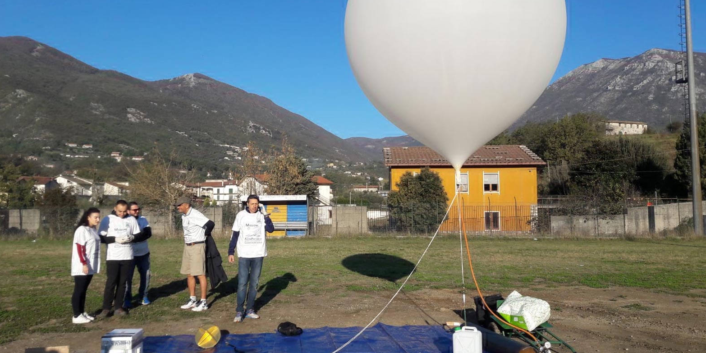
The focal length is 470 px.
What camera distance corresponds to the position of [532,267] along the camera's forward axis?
11477 millimetres

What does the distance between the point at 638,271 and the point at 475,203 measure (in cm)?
1781

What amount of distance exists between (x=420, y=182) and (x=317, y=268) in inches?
573

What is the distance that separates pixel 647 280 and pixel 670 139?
2353 inches

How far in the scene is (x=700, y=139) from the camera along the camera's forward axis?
32.6 metres

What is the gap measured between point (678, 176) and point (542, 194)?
10.8 m

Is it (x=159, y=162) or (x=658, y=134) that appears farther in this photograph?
(x=658, y=134)

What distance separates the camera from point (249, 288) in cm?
634

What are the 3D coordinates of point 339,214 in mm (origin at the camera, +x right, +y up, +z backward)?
(-644, -1775, -21970)

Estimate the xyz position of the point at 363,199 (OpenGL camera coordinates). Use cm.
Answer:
(123, -273, -5454)

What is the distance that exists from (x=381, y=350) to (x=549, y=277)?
631cm

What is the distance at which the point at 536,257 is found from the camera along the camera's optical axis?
13565 mm

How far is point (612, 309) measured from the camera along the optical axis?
6850mm

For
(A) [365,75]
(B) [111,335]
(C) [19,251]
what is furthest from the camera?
(C) [19,251]

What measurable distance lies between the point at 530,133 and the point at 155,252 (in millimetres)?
52286

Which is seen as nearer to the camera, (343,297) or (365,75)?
(365,75)

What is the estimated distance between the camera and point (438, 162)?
27888 mm

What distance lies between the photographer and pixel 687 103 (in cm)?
2426

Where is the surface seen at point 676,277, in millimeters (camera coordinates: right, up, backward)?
(6654, -2083, -9647)

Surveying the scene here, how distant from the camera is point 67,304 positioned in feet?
23.5

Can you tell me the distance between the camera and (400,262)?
1238 centimetres

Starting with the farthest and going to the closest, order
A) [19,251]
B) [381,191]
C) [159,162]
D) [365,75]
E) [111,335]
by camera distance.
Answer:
[381,191]
[159,162]
[19,251]
[365,75]
[111,335]

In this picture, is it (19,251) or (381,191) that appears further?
(381,191)
